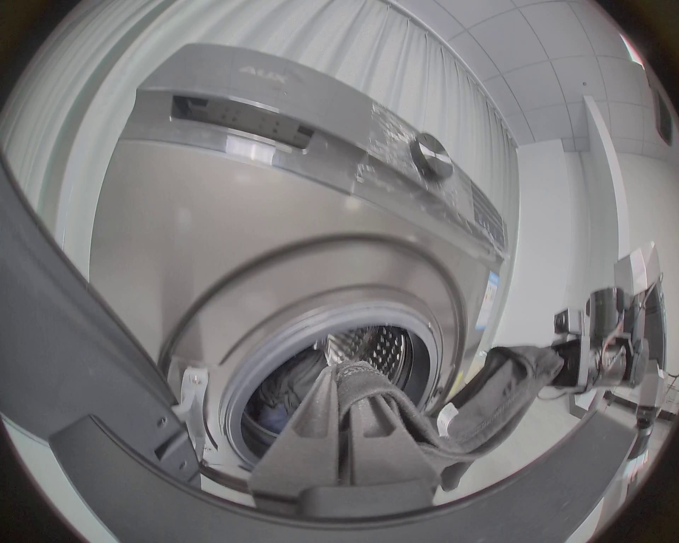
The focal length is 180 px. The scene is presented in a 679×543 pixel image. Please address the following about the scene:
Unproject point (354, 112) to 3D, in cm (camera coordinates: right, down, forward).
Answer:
(1.4, -14.8, 13.8)

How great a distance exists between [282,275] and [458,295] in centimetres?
25.2

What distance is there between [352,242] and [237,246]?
98 millimetres

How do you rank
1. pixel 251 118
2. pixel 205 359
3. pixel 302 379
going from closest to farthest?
1. pixel 251 118
2. pixel 205 359
3. pixel 302 379

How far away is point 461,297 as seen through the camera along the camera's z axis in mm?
252

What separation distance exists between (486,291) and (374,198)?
29.7 cm

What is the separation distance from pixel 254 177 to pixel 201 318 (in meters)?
0.12

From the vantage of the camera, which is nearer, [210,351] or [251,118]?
[251,118]

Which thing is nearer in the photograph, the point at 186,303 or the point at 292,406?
the point at 186,303

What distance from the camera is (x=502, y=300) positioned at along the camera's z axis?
1659mm

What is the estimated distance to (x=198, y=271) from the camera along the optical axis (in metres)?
0.12

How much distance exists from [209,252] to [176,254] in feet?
0.08

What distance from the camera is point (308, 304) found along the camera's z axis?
0.536ft

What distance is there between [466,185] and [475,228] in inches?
2.58

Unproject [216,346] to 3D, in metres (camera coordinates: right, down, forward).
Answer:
(-0.106, 0.066, 0.134)

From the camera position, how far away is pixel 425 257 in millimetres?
208

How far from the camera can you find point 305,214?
140 mm

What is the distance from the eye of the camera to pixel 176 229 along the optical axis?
10.3cm

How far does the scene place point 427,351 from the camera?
24.6 cm

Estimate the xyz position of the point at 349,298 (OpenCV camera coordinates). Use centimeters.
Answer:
(1.0, 2.8, 17.9)

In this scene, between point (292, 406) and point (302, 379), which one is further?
point (302, 379)

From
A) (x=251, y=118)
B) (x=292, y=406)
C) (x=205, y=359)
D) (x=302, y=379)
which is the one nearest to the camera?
(x=251, y=118)

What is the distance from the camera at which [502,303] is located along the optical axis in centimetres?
166.5
